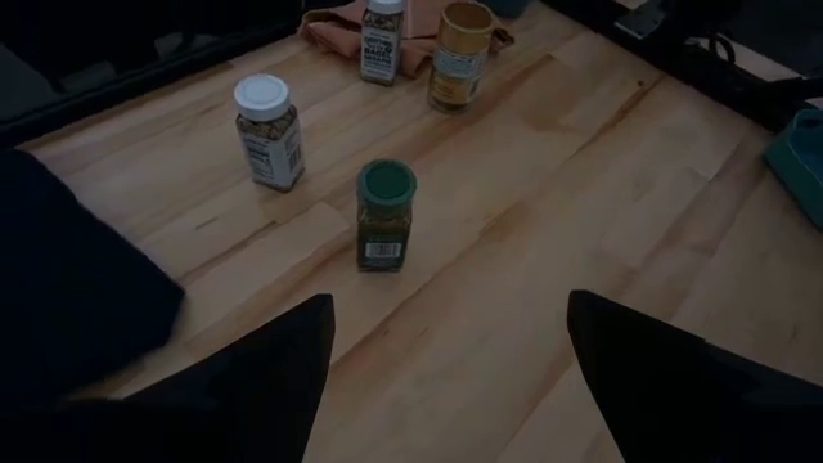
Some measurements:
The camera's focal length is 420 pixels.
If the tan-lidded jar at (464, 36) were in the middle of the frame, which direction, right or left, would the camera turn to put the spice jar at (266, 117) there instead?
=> left
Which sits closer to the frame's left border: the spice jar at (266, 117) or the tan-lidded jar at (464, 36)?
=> the spice jar
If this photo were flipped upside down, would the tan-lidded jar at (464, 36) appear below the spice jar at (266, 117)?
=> yes
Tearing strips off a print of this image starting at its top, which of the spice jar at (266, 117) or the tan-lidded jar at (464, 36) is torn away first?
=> the tan-lidded jar
